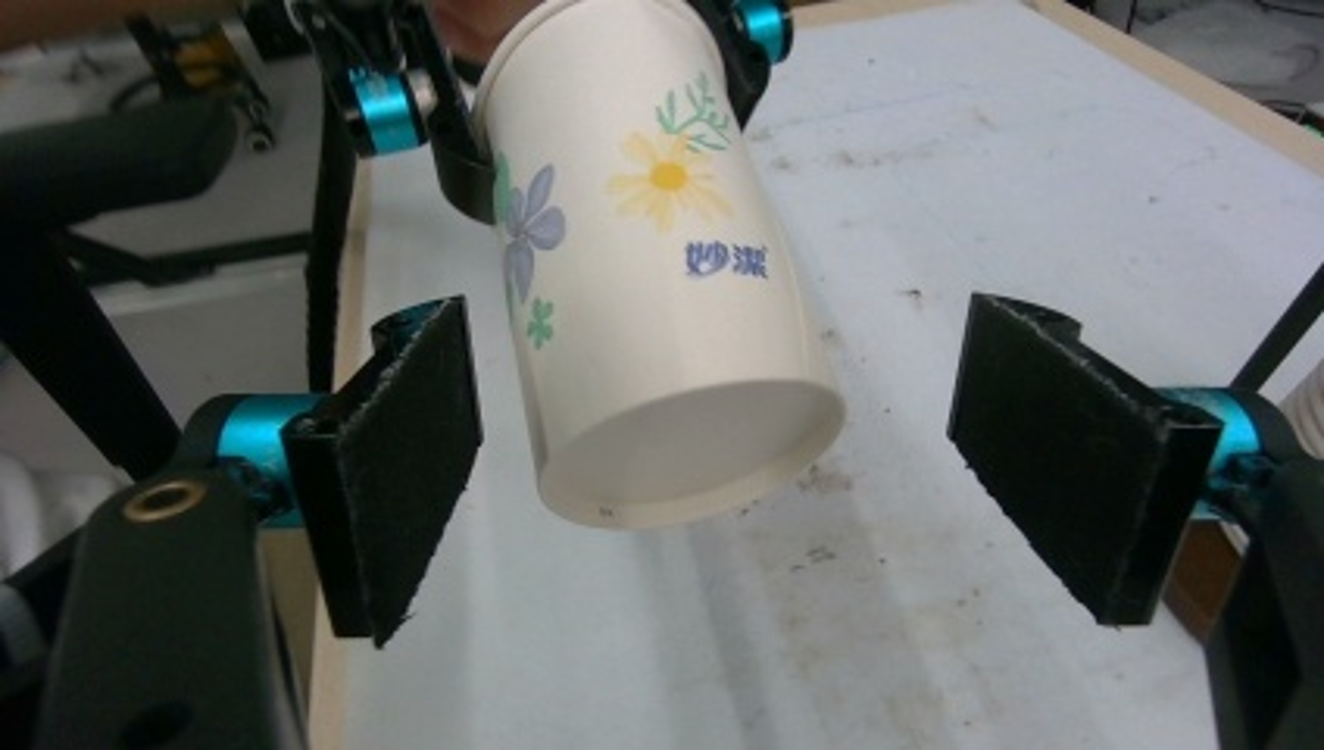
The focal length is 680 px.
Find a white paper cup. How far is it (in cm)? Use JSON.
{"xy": [682, 401], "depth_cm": 10.1}
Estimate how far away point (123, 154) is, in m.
0.345
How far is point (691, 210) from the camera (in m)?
0.109
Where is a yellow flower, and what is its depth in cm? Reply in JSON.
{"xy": [669, 189], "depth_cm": 11.0}
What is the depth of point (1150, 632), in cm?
20.9
